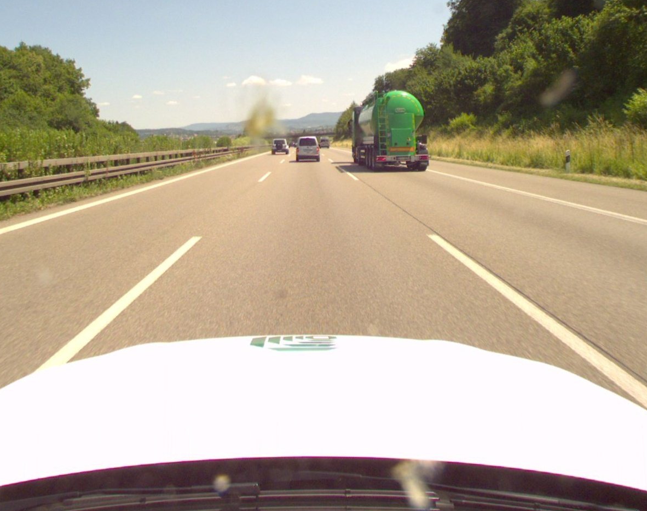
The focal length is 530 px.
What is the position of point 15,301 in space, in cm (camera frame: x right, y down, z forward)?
(-300, 44, 516)

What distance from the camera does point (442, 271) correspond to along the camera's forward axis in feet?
20.7

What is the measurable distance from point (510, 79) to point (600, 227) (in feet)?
117

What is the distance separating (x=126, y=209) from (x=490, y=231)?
312 inches

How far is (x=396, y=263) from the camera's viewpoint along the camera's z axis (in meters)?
6.72

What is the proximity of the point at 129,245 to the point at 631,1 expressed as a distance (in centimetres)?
2937

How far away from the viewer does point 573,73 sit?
32864 millimetres

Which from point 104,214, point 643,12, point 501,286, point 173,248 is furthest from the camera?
point 643,12

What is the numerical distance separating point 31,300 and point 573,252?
638 cm

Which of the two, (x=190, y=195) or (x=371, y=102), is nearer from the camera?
(x=190, y=195)

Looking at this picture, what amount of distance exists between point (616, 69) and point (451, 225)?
26.5m

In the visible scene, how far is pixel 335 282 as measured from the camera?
5.83m

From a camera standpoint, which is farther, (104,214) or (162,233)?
(104,214)

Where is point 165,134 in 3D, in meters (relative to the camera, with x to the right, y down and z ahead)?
(-10.02, -7.39, 31.96)

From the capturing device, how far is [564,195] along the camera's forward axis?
44.6 ft

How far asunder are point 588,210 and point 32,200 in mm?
11903

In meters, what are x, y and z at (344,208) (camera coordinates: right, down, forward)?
(0.43, -1.04, 11.83)

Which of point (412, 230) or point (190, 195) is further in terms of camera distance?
point (190, 195)

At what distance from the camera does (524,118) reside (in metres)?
38.8

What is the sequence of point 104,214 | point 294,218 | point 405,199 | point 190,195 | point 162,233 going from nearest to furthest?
point 162,233 → point 294,218 → point 104,214 → point 405,199 → point 190,195

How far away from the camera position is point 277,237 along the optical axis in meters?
8.40

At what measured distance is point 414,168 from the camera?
26223 millimetres

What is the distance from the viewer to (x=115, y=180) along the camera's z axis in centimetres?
1731
